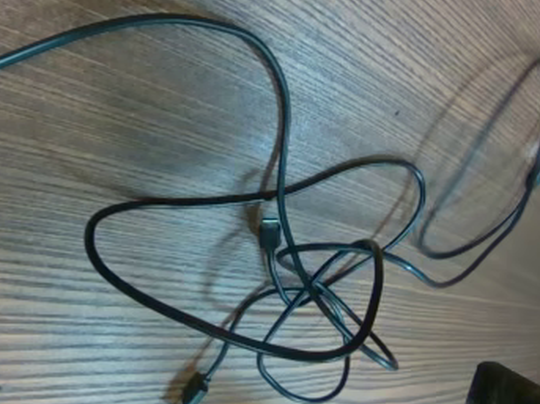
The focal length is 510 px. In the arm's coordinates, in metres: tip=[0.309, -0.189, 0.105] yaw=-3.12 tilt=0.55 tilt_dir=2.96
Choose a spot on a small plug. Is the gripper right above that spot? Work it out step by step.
Small plug: pixel (194, 390)
Where the gripper would land: (60, 140)
Error right in the picture ≈ 0.047 m
Error up in the picture ≈ -0.170 m
Picture right, in the arm's axes = (cos(yaw), sin(yaw)) = (cos(-3.12), sin(-3.12)) = (-1.000, -0.022)
Picture up, in the arm's axes = (-sin(yaw), cos(yaw)) = (0.022, -1.000)
Move = error right × picture right + error up × picture up = 0.047 × (-1.000, -0.022) + (-0.170) × (0.022, -1.000) = (-0.051, 0.169) m
New position = tip + move = (0.309, -0.189) + (-0.051, 0.169) = (0.258, -0.020) m
Length of the move = √((-0.051)² + 0.169²) = 0.177 m
Lined up (within 0.02 m)? 0.177 ≥ 0.02, so no
